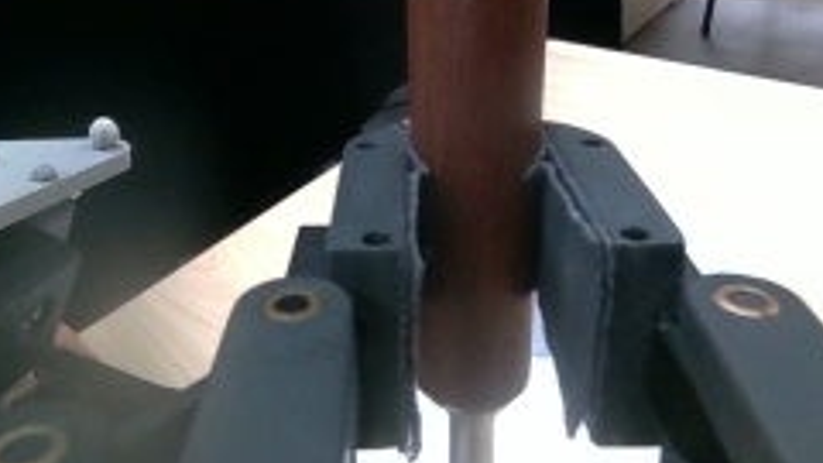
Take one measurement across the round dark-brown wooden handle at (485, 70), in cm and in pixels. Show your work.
True size ≈ 1.6 cm
Endpoints: (409, 70), (543, 70)
Apparent size = 543 - 409 = 134 px
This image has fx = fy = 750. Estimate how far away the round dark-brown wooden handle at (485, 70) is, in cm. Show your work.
Distance from the camera = focal length * true size / apparent size = 750 * 1.6 / 134 = 9.0 cm
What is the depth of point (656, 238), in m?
0.073
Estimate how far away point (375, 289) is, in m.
0.073
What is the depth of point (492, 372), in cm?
9.9
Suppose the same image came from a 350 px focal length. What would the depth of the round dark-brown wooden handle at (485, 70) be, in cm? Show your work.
Distance from the camera = focal length * true size / apparent size = 350 * 1.6 / 134 = 4.2 cm
